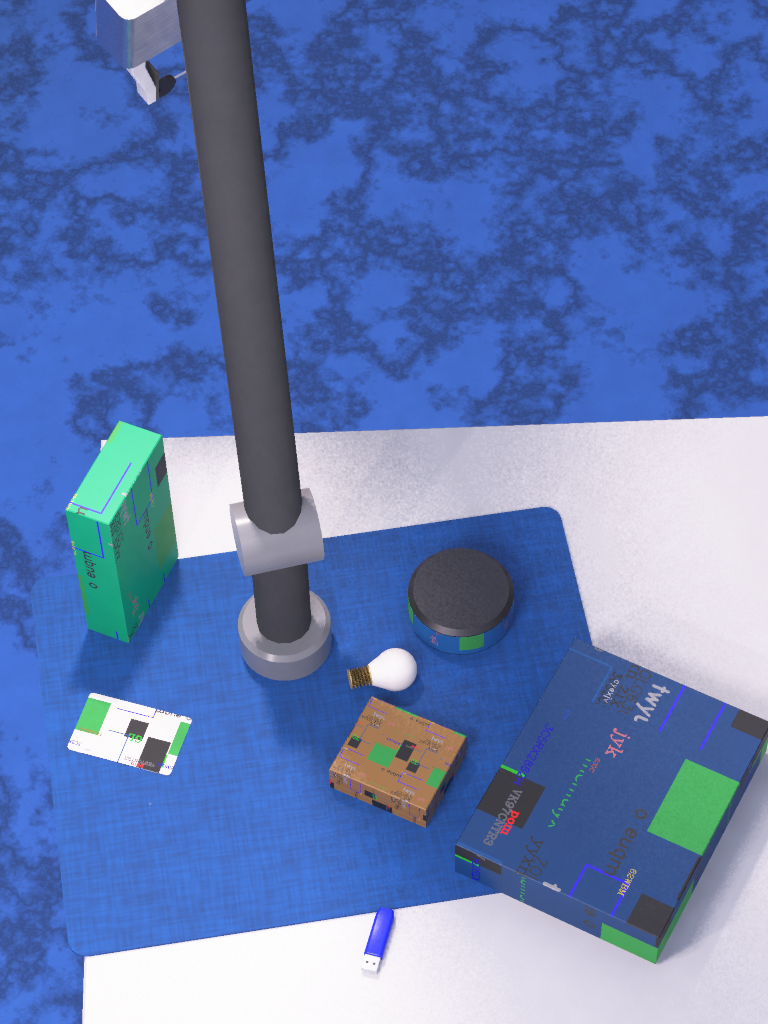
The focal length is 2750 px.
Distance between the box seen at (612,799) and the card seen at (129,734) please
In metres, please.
about 0.39 meters

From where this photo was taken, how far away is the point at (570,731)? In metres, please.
about 2.11 meters

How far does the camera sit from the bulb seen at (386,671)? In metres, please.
about 2.16 meters

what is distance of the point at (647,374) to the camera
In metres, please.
about 3.56 meters

